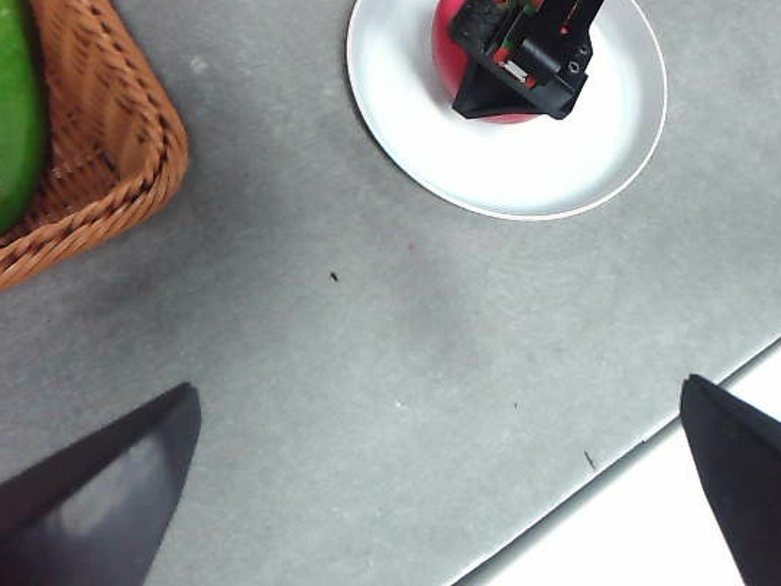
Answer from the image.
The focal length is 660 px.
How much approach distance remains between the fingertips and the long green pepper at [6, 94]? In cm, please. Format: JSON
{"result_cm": 19.5}
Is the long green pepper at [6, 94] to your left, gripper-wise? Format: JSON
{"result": true}
